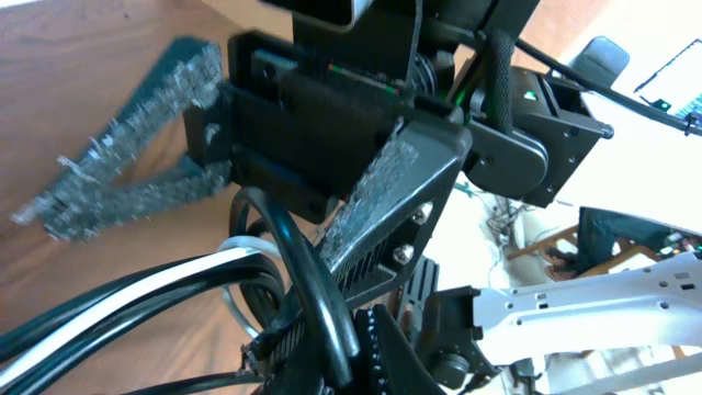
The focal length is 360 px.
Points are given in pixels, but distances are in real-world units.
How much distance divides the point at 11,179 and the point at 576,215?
2781 millimetres

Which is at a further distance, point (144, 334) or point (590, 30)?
point (590, 30)

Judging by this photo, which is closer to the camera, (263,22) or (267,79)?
(267,79)

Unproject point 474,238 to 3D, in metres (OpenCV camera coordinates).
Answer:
(0.757, 0.256, 2.232)

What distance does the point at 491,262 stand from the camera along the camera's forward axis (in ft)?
7.096

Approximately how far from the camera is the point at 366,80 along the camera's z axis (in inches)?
5.13

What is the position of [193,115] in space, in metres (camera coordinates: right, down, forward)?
(-0.062, -0.032, 0.138)

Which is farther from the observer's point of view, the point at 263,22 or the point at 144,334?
the point at 263,22

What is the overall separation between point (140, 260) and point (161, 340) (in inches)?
3.82

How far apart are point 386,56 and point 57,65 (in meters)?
0.604

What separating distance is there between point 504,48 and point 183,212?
1.414ft

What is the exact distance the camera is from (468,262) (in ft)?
6.722

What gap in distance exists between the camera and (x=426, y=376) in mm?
60

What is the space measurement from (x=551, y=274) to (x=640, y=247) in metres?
0.503

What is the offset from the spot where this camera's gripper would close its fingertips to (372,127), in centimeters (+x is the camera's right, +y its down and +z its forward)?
(0.8, -5.8, 3.0)

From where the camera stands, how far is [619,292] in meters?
0.299

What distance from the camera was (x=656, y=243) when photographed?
1420mm

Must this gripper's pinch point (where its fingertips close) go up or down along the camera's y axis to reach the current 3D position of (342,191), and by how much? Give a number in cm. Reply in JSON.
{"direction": "up", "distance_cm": 3.6}

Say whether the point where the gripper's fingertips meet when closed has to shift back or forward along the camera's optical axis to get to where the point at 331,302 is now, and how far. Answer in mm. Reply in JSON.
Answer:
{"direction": "back", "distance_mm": 20}

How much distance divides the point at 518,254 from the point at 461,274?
0.503 meters

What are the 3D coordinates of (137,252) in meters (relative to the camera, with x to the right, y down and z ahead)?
(-0.251, 0.064, 0.411)

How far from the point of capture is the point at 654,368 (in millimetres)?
1419

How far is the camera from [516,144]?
18.2 cm

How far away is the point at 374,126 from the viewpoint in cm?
12.5

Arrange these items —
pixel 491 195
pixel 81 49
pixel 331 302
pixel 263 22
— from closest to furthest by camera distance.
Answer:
pixel 331 302 → pixel 81 49 → pixel 263 22 → pixel 491 195

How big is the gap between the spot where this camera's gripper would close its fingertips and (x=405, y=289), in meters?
0.463

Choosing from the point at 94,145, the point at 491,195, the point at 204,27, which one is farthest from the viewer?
the point at 491,195
